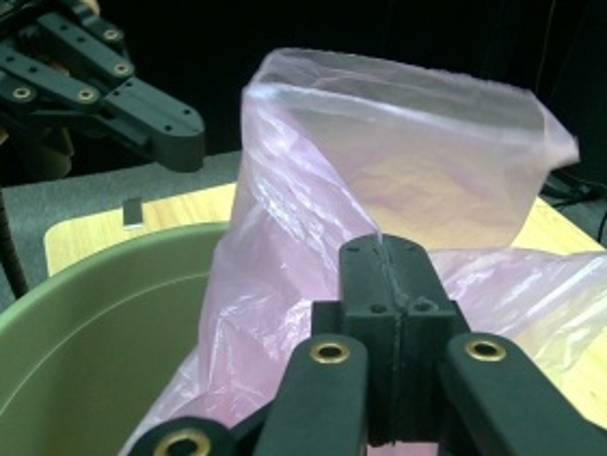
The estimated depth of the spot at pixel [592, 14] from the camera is 137.8 cm.
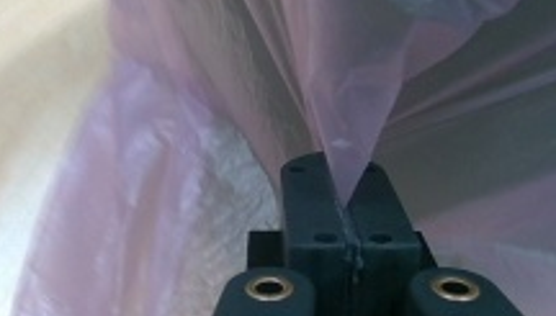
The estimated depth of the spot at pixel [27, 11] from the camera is 28.9 cm.
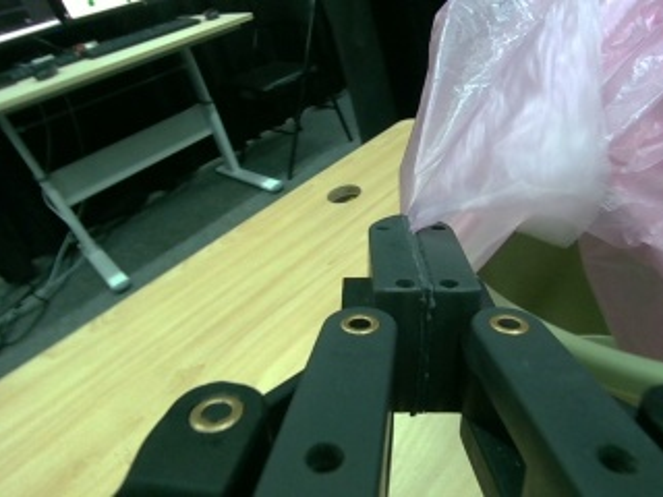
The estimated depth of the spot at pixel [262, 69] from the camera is 214.1 cm.
